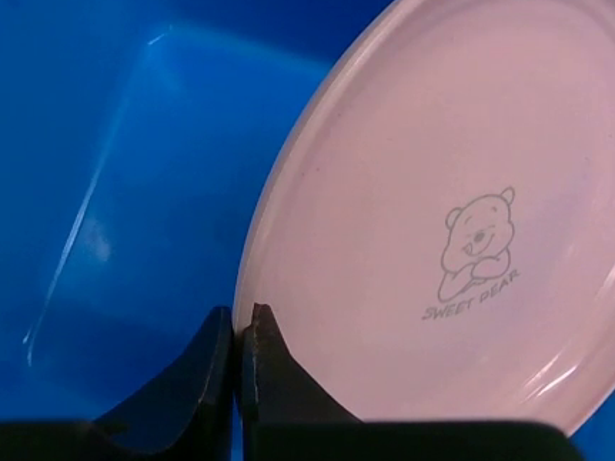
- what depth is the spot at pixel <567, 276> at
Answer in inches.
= 7.7
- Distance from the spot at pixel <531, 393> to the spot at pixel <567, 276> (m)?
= 0.043
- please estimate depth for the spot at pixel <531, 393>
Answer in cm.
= 20.3
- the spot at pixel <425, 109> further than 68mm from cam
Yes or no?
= Yes
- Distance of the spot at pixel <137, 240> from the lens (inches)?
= 13.2
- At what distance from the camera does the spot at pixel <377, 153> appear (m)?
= 0.141
